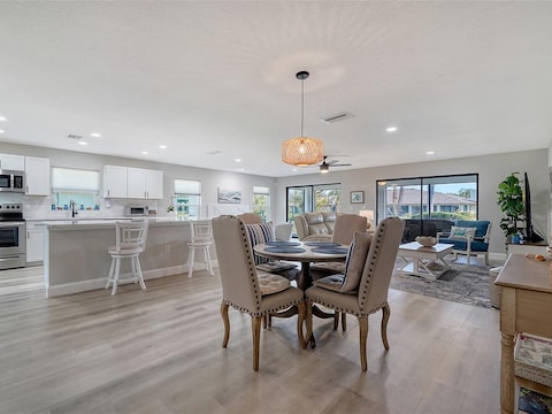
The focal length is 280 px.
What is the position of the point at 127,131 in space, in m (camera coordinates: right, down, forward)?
(-2.56, -1.28, 4.55)

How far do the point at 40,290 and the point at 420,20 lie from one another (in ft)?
17.2

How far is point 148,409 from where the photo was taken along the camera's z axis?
155 cm

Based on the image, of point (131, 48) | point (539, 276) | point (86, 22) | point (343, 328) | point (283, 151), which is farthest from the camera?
point (283, 151)

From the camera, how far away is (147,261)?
4.39 metres

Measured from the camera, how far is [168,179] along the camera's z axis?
789 centimetres

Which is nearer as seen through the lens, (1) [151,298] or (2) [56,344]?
(2) [56,344]

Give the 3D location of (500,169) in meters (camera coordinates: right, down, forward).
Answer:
(5.28, -0.88, 6.88)

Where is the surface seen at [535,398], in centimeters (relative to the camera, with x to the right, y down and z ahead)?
(145, 108, 165)

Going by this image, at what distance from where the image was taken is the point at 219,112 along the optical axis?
3.69m

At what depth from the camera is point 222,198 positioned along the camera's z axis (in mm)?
9453

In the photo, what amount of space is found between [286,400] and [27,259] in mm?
6072

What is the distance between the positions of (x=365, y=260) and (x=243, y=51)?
1932 millimetres

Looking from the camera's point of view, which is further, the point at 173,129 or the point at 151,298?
the point at 173,129

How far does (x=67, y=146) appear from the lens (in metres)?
5.60

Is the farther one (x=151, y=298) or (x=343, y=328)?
(x=151, y=298)

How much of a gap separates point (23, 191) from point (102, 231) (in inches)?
113

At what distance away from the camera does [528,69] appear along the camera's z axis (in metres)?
2.73

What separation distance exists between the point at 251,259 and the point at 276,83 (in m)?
1.89

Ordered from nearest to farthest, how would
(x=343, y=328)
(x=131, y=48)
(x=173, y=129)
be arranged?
(x=131, y=48)
(x=343, y=328)
(x=173, y=129)

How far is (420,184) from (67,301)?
838 centimetres

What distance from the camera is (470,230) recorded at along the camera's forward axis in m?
6.13

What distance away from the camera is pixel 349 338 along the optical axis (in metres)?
2.53
